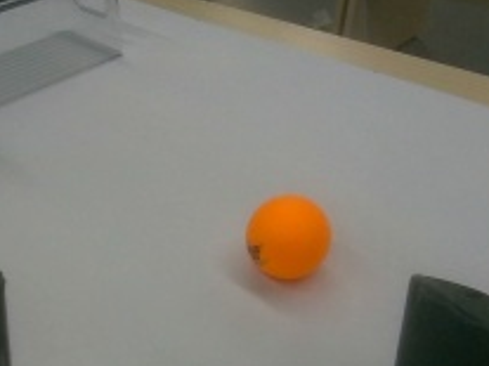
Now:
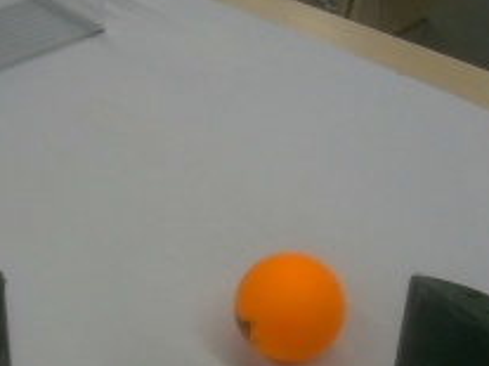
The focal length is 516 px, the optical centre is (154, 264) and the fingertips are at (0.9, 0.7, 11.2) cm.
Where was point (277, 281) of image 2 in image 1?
[280, 215]
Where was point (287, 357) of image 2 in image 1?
[287, 275]
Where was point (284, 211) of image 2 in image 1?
[285, 180]
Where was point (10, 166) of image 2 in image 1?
[56, 161]
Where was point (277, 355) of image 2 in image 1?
[279, 273]
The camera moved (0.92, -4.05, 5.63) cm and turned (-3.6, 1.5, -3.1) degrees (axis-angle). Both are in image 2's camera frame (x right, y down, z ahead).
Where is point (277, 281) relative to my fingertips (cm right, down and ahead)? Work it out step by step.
In image 1: (280, 215)
Lens distortion: small
Without the rotation = (280, 215) rotated by (3.6, -1.5, 3.1) degrees = (270, 189)
Parallax in y = 189 - 281 = -92 px
Pixels from centre = 189 - 264 = -75 px
Depth = (focal length * move down - pixels from centre * move ahead) / parallax = (516 * (-4.05) - (-75) * 5.63) / (-92) = (-2089.8 - (-422.25)) / (-92) = -1667.55 / (-92) = 18.1 cm
Right of the camera = (x - centre x) * depth / focal length = (277 - 154) * 18.1 / 516 = 4.3 cm
Down from the camera = (y - centre y) * depth / focal length = (281 - 264) * 18.1 / 516 = 0.6 cm
Offset = (right, down, depth) - fingertips = (4.3, 0.6, 18.1) - (0.9, 0.7, 11.2) = (3.4, -0.1, 6.9) cm
Would closing now pinch that exact spot? no
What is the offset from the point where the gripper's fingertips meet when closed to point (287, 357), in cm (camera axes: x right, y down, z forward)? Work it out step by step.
In image 1: (287, 275)
Lens distortion: small
Without the rotation = (287, 275) rotated by (3.6, -1.5, 3.1) degrees = (273, 249)
Parallax in y = 249 - 357 = -108 px
Pixels from centre = 249 - 264 = -15 px
Depth = (focal length * move down - pixels from centre * move ahead) / parallax = (516 * (-4.05) - (-15) * 5.63) / (-108) = (-2089.8 - (-84.45)) / (-108) = -2005.35 / (-108) = 18.6 cm
Right of the camera = (x - centre x) * depth / focal length = (287 - 154) * 18.6 / 516 = 4.8 cm
Down from the camera = (y - centre y) * depth / focal length = (357 - 264) * 18.6 / 516 = 3.4 cm
Offset = (right, down, depth) - fingertips = (4.8, 3.4, 18.6) - (0.9, 0.7, 11.2) = (3.9, 2.7, 7.4) cm
Would closing now pinch that exact spot? no
